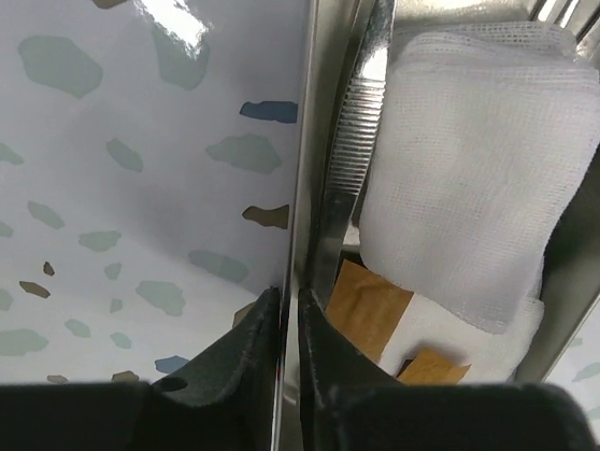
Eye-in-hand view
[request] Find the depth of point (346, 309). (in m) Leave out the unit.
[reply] 0.141
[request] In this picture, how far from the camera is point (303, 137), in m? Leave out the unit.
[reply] 0.115
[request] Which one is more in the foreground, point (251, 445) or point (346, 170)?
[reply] point (251, 445)
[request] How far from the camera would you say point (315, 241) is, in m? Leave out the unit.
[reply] 0.128
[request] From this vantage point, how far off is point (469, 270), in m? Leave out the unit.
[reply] 0.108
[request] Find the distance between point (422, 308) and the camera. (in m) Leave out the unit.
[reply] 0.134
